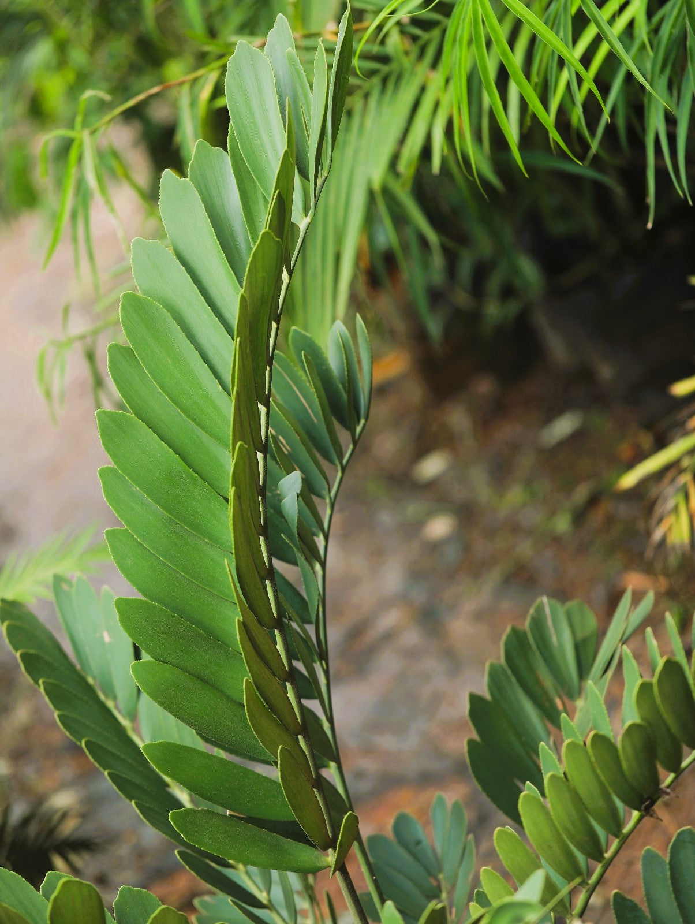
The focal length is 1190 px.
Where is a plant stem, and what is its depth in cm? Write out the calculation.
Position in the image: (326, 682)
Edge pixels: (367, 409), (378, 908)
Span in pixels = sqrt((378 - 367)**2 + (908 - 409)**2) = 499 px
Actual span ~ 35.4 cm
Distance = focal length * actual span / span in pixels = 1190 * 35.4 / 499 = 84.4 cm
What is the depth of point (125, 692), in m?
0.926
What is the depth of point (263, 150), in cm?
73.0
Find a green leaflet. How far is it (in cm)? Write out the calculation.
Position in the image: (198, 246)
Edge pixels: (164, 170), (233, 332)
Span in pixels = sqrt((233 - 164)**2 + (332 - 170)**2) = 176 px
Actual span ~ 11.2 cm
Distance = focal length * actual span / span in pixels = 1190 * 11.2 / 176 = 75.7 cm
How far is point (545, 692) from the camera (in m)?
0.959
